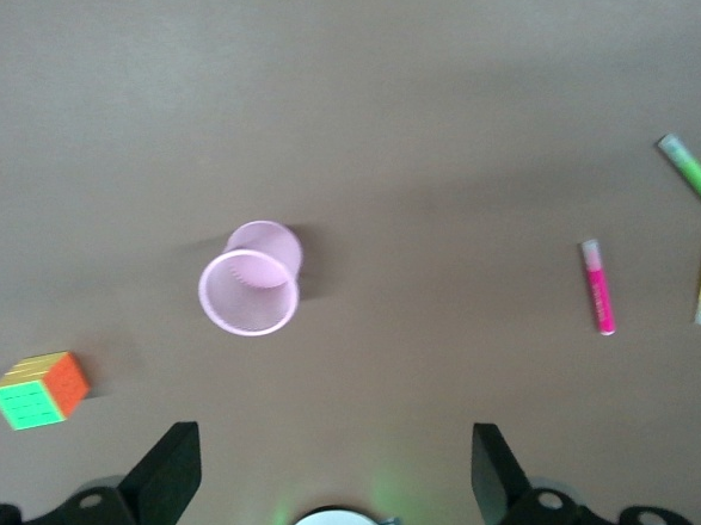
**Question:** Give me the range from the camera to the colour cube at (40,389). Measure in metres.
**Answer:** The camera is 0.522 m from the colour cube at (40,389).

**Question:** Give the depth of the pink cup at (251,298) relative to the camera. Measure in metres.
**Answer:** That's 0.512 m.

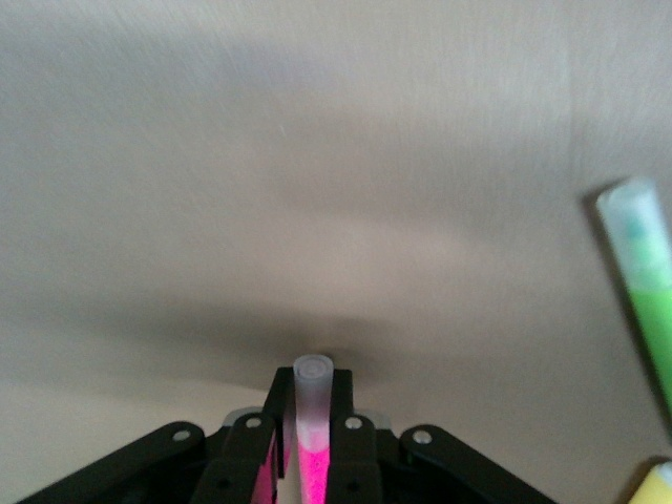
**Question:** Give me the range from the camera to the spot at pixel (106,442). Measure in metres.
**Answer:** The camera is 0.192 m from the spot at pixel (106,442).

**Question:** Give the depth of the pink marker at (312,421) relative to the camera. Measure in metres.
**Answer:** That's 0.156 m.

